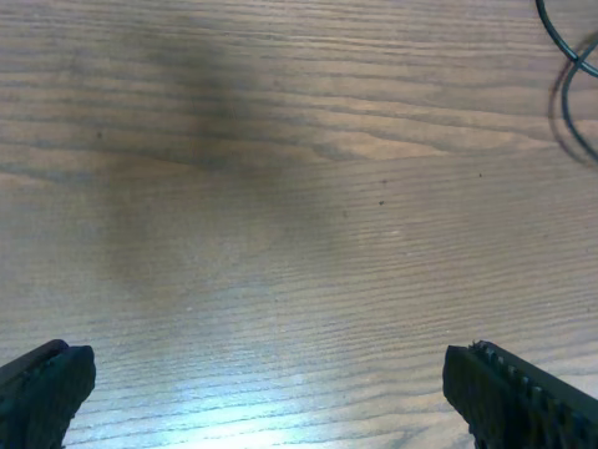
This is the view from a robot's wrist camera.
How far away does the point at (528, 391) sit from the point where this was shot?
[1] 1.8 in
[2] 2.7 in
[2]
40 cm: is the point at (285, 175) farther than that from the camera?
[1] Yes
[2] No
[2]
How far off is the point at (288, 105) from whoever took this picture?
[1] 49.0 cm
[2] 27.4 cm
[2]
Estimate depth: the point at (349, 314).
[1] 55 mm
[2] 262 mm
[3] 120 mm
[2]
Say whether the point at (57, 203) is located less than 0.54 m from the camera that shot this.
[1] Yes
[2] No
[1]
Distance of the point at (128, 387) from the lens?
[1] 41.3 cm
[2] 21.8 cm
[2]
